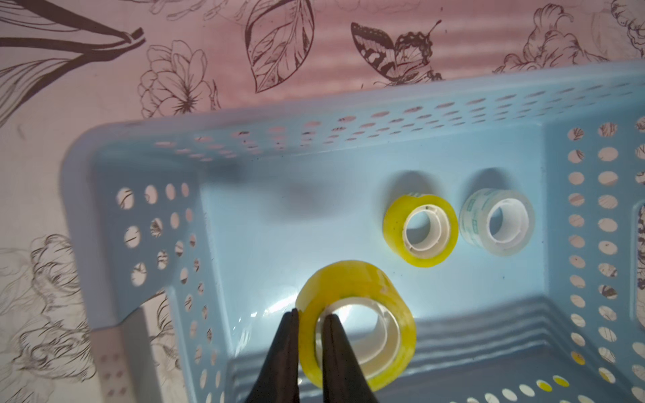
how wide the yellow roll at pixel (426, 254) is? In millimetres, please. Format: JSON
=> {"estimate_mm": 51}
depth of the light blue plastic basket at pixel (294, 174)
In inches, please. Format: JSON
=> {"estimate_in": 6.3}
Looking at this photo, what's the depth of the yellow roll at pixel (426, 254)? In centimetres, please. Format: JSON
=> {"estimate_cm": 16.1}
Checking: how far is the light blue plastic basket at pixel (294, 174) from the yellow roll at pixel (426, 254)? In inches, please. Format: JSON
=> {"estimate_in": 4.3}
